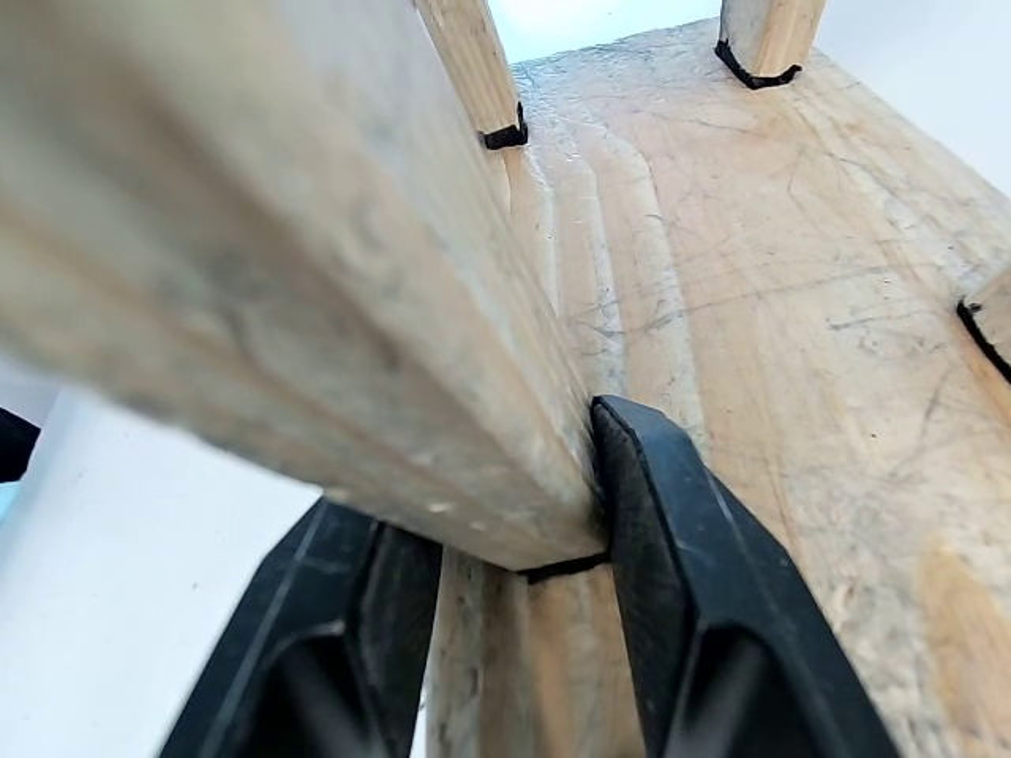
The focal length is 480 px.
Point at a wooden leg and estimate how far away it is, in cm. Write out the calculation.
Pixel: (766, 35)
Edge pixels: (717, 44), (811, 44)
Size in the image = 811 - 717 = 94 px
Real size ≈ 3.5 cm
Distance = focal length · real size / size in the image = 480 · 3.5 / 94 = 17.9 cm
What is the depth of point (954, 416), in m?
0.091
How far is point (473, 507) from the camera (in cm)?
6.4
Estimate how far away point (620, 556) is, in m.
0.072
